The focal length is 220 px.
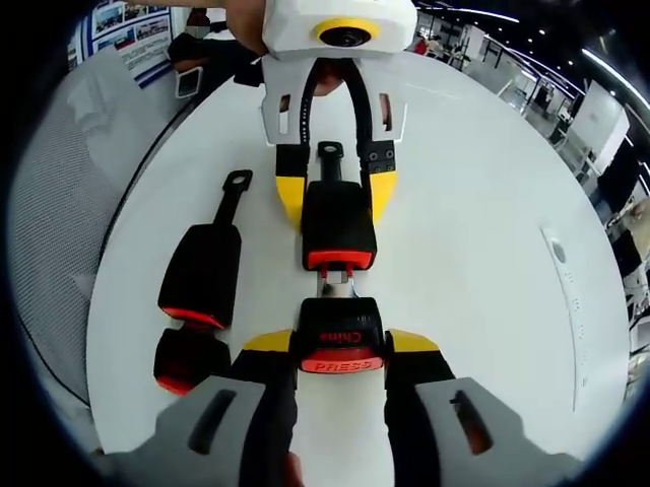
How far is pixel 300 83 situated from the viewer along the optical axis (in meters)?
0.101

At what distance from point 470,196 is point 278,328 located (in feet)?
0.801

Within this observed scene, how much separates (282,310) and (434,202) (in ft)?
0.578

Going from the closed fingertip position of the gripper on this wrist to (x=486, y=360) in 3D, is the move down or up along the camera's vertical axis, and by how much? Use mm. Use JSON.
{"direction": "down", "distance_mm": 34}

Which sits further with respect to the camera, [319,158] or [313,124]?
[313,124]

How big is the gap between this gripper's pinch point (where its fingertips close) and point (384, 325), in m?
0.034

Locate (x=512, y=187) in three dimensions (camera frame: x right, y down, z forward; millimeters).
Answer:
(278, -86, 237)

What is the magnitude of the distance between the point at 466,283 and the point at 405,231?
7.2 centimetres

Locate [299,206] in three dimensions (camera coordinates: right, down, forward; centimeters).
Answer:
(-2.3, -2.6, 14.9)

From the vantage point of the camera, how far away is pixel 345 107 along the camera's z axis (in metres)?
0.299

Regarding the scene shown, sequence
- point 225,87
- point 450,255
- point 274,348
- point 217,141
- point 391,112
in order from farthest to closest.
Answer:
point 225,87 > point 217,141 > point 450,255 > point 391,112 > point 274,348

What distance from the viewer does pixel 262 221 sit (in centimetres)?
17.5

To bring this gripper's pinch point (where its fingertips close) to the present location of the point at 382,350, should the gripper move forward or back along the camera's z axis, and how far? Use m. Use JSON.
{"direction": "back", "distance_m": 0.024}

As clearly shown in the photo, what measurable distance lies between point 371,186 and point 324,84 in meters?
0.083

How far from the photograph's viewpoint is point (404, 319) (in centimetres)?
14.0

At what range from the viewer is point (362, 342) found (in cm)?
10.3

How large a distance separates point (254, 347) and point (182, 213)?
0.163 metres

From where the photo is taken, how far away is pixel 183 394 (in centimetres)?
7.8

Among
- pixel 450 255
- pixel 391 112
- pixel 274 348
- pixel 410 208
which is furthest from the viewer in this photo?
pixel 410 208

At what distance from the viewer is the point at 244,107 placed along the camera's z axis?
29.9 centimetres

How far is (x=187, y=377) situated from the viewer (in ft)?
0.270

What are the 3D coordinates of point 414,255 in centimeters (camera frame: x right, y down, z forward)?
(6.8, 1.0, 16.8)

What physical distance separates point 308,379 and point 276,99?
0.173 meters

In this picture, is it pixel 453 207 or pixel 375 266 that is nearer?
pixel 375 266

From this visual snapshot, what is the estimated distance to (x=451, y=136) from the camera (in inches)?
10.93

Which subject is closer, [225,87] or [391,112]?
[391,112]

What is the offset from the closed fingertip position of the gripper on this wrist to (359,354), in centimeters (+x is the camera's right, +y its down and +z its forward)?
(1.0, -0.4, -2.5)
